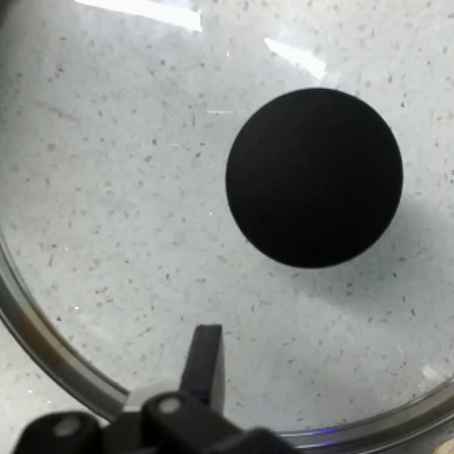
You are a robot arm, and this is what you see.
**Question:** Set the gripper width for the black knob: how wide is it? No need to be exact. Tell me briefly.
**Answer:** About 6 cm.

